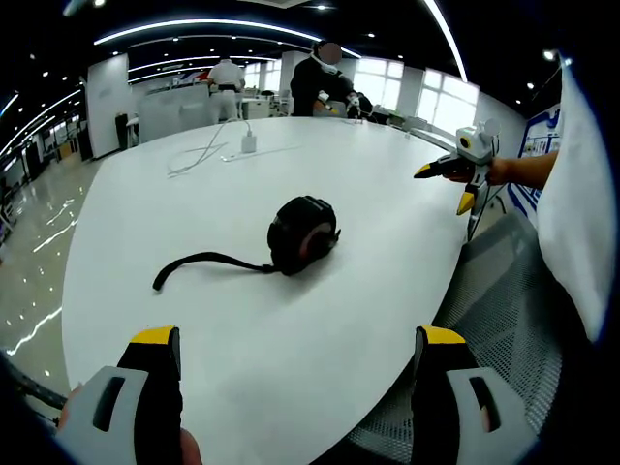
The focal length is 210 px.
Question: Which one is closer to the lens, the surface at (434,199) or the surface at (365,248), in this image? Answer in a sentence.
Answer: The surface at (365,248) is in front.

Question: Between the surface at (402,73) and the surface at (356,77), which is at greater depth? Answer in a sentence.
Answer: The surface at (356,77) sits farther back.

Question: Estimate the distance between the camera and the surface at (282,228). Answer in a sentence.
Answer: Its depth is about 219 millimeters.

Question: What's the range from the camera to the surface at (354,294)? Tell me briefly.
Answer: 241 millimeters from the camera.

Question: How far off is the surface at (356,77) from the surface at (365,248)? Answer in a sentence.
Answer: They're about 6442 millimeters apart.

